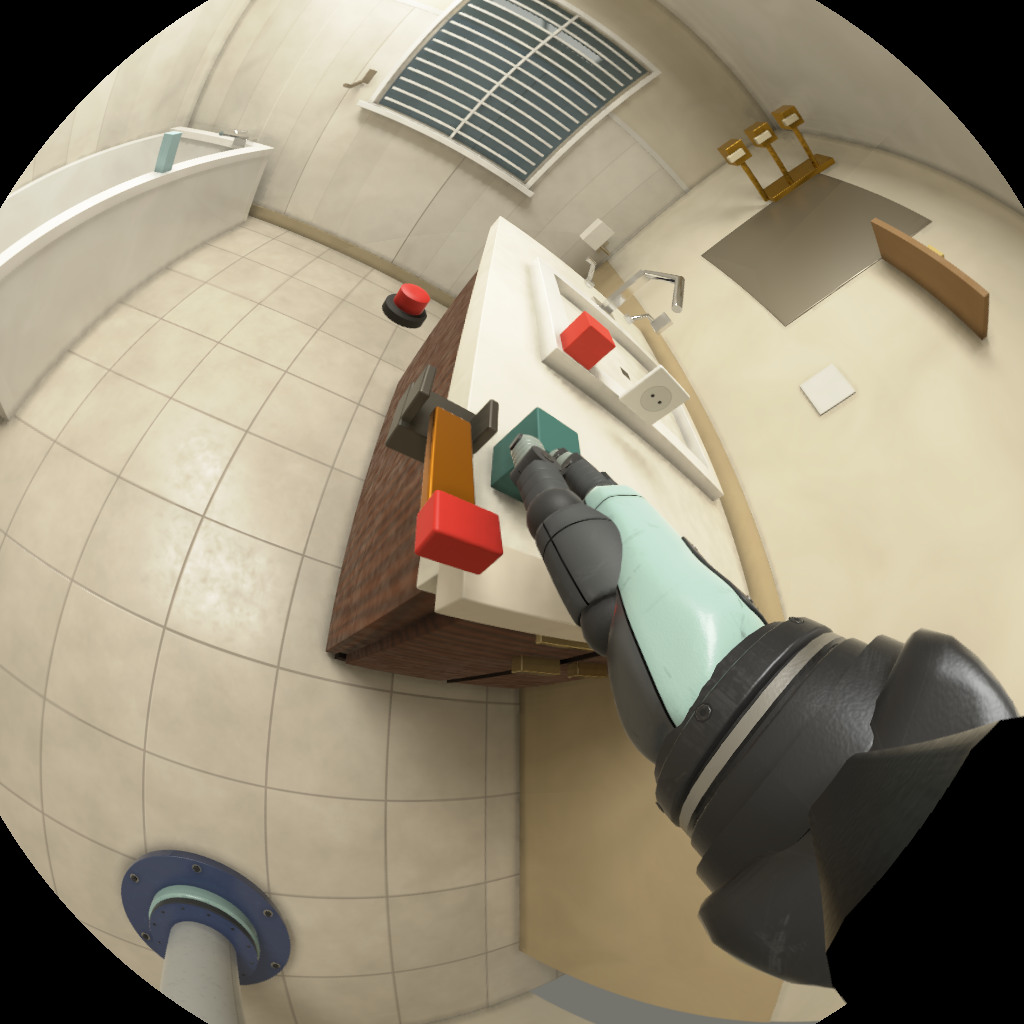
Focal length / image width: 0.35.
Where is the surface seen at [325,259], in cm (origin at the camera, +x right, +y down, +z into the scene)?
(-114.8, -155.4, 161.5)

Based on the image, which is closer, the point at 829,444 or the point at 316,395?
the point at 829,444

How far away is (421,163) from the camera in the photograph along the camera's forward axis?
1.318 m

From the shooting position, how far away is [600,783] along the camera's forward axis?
0.806m

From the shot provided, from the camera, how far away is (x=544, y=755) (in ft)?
3.308

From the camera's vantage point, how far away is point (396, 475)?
0.782 m

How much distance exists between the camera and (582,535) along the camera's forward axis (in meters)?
0.107

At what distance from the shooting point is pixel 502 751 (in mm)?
1064

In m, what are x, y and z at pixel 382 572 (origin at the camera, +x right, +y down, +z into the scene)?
(-0.232, 0.108, 0.608)

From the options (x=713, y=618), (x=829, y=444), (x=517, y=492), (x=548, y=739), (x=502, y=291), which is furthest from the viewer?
(x=548, y=739)

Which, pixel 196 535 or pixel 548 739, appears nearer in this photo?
pixel 196 535

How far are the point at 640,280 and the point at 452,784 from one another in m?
1.642

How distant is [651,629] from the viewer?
0.075 metres

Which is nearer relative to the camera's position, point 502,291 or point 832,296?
point 502,291

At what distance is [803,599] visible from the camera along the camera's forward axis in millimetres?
599

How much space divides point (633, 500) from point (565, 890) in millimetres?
1318

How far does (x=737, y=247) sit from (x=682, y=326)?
49.6cm

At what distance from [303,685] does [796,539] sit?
4.327ft

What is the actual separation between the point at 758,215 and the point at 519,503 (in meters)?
1.791

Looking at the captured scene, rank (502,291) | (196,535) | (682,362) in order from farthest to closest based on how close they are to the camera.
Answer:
(682,362) > (196,535) > (502,291)

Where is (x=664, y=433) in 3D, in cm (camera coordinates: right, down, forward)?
(29.1, -15.0, 63.3)

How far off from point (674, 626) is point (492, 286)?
63.9 centimetres

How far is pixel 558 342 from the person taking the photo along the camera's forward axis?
0.495 metres
